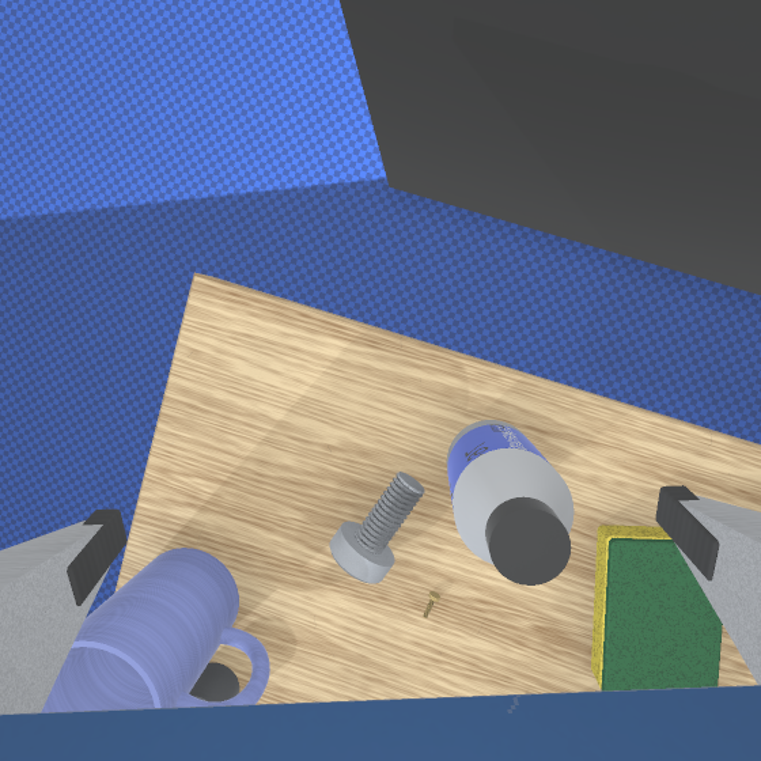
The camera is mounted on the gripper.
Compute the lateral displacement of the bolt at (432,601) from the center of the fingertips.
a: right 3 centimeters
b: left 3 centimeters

a

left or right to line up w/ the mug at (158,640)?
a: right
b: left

b

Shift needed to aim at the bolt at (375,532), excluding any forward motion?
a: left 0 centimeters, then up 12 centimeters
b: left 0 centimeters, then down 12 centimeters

b

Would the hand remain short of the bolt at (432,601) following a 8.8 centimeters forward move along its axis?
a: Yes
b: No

a

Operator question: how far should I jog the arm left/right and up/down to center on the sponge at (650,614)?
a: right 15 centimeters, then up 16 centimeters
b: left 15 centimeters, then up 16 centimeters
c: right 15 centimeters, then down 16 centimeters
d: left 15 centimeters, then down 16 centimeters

c

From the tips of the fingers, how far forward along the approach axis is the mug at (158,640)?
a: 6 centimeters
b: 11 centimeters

b

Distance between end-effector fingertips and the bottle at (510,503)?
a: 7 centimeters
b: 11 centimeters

b

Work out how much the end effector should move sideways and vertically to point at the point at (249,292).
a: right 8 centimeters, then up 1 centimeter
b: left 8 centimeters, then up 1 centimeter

b

